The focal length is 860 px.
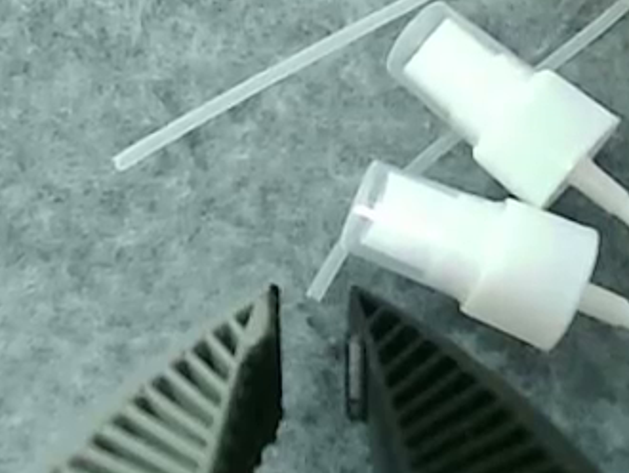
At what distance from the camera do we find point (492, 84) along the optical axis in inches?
5.95

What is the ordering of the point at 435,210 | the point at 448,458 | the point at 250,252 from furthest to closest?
the point at 250,252
the point at 435,210
the point at 448,458

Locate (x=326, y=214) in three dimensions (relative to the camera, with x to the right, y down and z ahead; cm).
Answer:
(0.2, -0.4, 16.5)

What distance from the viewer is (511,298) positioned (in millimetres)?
139

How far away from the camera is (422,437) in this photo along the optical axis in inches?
3.92

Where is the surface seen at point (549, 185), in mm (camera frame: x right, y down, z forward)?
(41, -9, 146)

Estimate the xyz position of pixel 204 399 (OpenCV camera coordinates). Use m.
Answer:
(-0.013, 0.020, 0.106)

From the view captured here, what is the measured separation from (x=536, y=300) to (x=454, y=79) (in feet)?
0.143

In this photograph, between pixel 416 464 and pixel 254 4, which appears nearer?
pixel 416 464

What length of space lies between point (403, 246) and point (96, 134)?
70 mm

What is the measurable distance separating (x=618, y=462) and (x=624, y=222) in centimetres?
4.2

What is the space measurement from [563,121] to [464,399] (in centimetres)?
6.2

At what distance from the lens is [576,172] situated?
147mm

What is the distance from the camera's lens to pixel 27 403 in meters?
0.158

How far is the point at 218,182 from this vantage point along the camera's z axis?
169mm

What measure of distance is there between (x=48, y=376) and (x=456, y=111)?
8.7 centimetres

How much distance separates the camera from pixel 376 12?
0.180 m

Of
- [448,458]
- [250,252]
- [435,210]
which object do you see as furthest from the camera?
[250,252]

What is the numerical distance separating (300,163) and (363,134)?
1.4 centimetres

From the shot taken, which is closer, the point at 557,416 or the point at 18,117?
the point at 557,416

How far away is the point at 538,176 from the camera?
0.147m

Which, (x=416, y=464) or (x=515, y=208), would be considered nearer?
(x=416, y=464)

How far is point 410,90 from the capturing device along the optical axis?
172 millimetres
